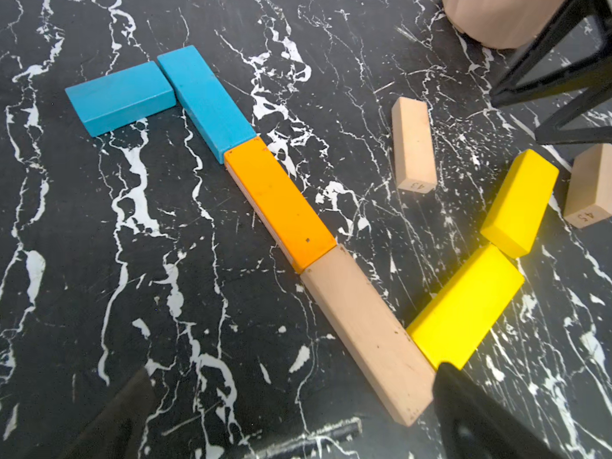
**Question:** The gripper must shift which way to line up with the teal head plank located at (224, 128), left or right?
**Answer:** left

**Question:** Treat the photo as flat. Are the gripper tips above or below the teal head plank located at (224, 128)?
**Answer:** below

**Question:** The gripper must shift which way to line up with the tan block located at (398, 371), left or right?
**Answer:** right

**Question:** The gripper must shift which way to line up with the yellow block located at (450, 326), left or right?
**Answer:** right

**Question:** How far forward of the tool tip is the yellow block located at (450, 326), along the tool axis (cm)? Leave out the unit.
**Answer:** 5.9

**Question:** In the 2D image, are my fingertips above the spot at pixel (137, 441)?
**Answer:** yes

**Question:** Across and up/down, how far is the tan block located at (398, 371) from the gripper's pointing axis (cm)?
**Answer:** 5.6 right, then 5.1 down

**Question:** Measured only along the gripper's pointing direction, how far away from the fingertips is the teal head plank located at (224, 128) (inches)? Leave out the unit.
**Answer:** 5.4

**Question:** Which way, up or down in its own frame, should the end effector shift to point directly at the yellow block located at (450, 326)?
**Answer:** down

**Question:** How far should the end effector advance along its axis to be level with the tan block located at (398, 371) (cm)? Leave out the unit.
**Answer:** 4.0

